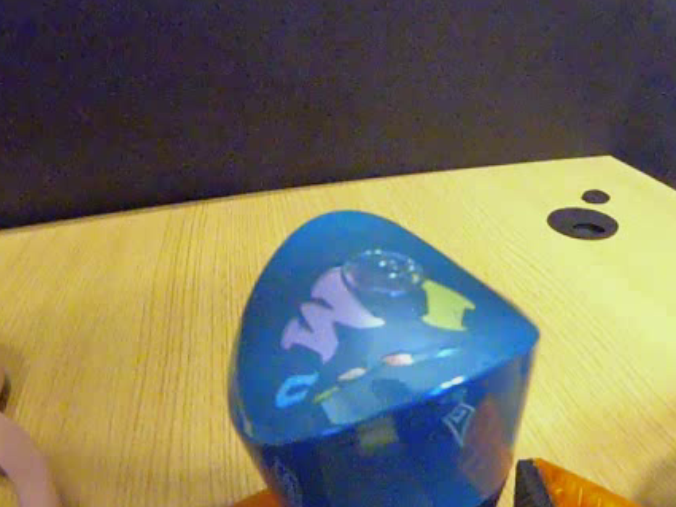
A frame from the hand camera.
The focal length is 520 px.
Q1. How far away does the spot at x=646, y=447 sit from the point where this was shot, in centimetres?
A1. 18.3 cm

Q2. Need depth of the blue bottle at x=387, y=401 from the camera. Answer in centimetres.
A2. 5.8 cm

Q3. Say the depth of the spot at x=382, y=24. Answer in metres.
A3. 0.347 m

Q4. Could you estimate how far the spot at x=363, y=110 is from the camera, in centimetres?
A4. 39.5 cm

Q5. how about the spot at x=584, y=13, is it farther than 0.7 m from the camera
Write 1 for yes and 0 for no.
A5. 0

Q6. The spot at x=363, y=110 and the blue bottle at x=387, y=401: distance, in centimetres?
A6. 36.8 cm

